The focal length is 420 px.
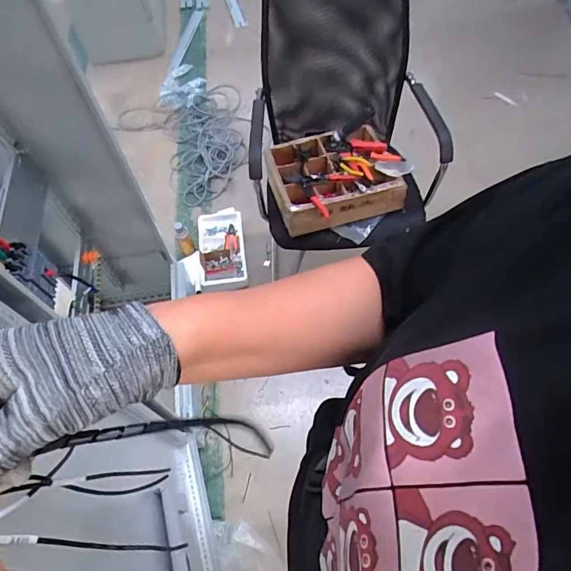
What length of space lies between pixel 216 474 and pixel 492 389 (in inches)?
48.02

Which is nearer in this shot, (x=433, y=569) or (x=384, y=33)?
(x=433, y=569)

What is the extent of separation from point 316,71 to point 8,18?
728 mm

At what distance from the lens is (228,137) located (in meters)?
1.868

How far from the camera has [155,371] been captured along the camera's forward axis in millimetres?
231

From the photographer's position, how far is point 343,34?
125.9 centimetres

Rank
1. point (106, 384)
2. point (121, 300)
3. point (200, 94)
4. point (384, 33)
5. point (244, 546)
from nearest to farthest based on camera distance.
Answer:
point (106, 384), point (244, 546), point (384, 33), point (121, 300), point (200, 94)

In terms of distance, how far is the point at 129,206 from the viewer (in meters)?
1.178

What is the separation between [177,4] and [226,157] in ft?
3.291

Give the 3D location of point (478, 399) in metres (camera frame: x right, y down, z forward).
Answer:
(0.090, 0.054, 0.199)

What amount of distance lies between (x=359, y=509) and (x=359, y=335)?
0.427ft

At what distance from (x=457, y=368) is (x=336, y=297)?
0.128 meters

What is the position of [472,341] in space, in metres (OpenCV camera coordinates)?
(0.092, 0.027, 0.209)

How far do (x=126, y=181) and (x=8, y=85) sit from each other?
331 mm

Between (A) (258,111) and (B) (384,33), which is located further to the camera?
(B) (384,33)

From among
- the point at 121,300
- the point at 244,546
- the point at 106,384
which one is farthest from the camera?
the point at 121,300

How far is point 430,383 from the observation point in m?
0.216

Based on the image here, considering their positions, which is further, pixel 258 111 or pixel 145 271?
pixel 145 271

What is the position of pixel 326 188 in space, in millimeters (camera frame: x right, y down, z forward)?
(112, -268, 1172)

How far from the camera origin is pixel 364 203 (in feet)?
3.821

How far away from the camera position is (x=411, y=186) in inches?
46.93

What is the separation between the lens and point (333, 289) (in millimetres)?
328

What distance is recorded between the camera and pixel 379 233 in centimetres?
119.6
